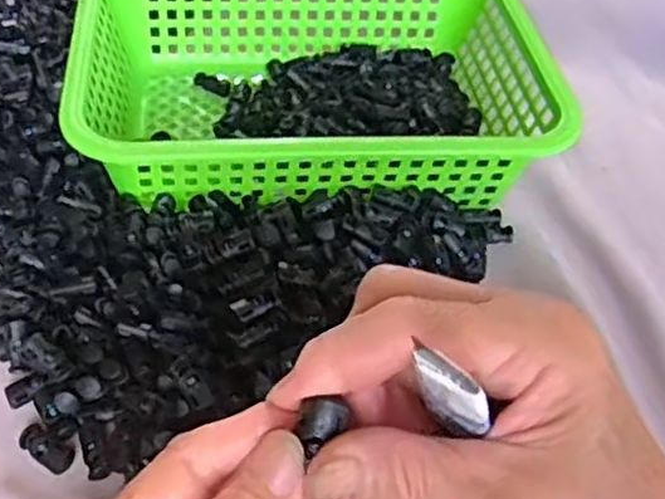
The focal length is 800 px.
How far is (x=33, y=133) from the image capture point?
48.9 centimetres

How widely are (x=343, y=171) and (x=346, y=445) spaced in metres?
0.275

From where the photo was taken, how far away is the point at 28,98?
1.612ft

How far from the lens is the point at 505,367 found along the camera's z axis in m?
0.216

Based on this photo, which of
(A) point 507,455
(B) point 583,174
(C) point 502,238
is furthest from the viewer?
(B) point 583,174

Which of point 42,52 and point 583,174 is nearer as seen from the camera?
point 42,52

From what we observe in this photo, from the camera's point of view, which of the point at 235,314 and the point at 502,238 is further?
the point at 502,238

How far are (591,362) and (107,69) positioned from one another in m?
0.393

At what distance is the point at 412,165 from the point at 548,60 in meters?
0.117

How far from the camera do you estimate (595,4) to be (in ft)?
2.440

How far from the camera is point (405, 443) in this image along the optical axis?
8.32 inches

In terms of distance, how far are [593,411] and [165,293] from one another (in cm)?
25.1

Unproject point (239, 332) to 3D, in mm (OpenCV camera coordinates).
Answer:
(-46, 41, 396)

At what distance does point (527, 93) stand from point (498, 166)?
68 millimetres

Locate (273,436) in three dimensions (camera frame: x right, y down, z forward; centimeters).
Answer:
(-1.6, 5.0, 21.8)

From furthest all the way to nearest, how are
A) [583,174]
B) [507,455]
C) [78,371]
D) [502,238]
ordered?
[583,174]
[502,238]
[78,371]
[507,455]

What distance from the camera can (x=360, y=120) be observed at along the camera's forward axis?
0.544 metres

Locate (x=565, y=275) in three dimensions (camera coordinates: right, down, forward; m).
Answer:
(0.136, 0.015, 0.491)

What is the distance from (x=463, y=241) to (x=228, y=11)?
10.11 inches

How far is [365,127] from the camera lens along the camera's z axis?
0.541 meters

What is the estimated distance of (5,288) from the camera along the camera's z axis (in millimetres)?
431

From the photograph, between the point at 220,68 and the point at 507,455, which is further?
the point at 220,68

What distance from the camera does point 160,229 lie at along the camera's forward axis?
0.441 metres
